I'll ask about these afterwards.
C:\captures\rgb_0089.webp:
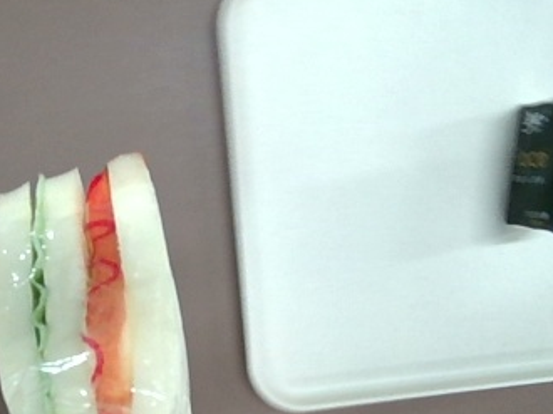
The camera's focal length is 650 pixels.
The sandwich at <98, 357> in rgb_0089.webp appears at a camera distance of 0.144 meters.
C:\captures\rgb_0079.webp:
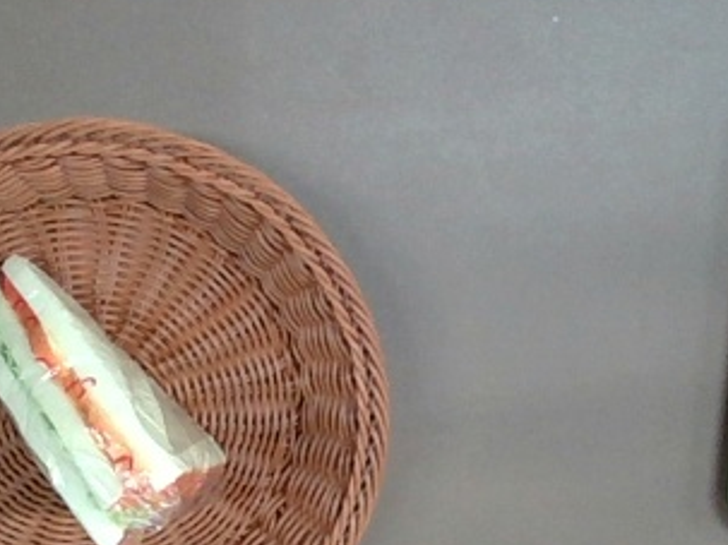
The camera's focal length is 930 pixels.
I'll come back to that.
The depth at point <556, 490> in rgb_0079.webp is 0.553 meters.
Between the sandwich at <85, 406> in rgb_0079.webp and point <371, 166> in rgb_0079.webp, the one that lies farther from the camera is point <371, 166> in rgb_0079.webp.
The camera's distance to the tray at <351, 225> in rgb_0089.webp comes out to 0.408 meters.
